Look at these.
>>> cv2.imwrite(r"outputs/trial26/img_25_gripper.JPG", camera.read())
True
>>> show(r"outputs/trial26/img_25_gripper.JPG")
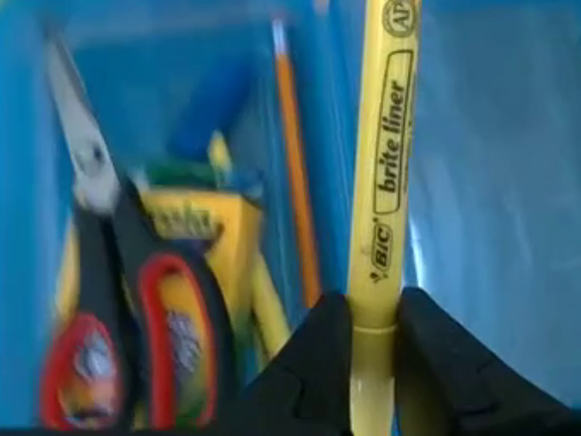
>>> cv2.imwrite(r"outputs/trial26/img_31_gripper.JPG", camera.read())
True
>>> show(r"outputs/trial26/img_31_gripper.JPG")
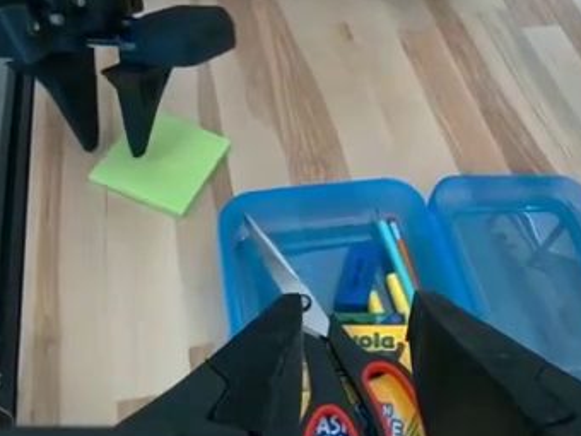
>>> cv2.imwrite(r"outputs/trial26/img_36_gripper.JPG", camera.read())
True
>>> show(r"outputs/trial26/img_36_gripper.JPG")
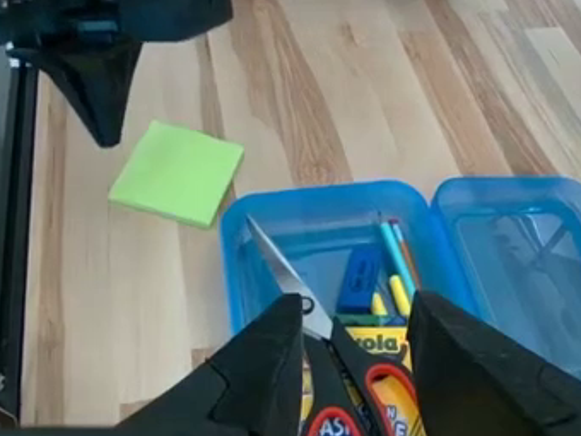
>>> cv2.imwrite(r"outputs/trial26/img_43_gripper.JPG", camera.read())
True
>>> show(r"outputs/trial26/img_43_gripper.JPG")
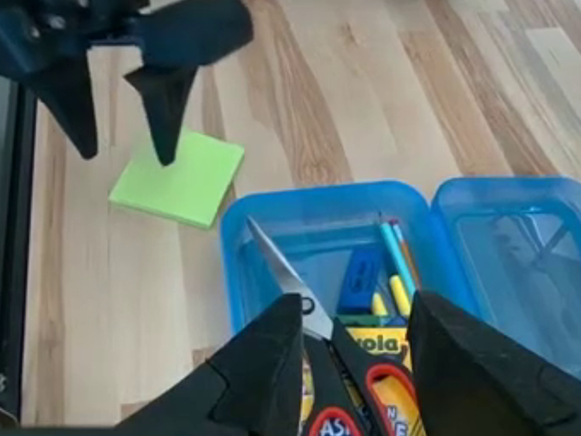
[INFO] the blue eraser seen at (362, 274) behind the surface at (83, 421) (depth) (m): 0.053
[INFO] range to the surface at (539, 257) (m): 0.397
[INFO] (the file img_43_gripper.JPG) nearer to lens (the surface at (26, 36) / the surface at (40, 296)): surface at (26, 36)
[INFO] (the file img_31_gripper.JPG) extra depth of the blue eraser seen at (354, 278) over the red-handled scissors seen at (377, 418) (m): 0.085
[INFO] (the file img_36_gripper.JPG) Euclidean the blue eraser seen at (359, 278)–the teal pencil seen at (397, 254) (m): 0.033
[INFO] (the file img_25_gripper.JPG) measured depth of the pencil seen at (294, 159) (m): 0.235
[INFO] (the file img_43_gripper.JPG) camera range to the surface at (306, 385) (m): 0.298
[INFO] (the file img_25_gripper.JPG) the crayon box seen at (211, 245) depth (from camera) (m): 0.204
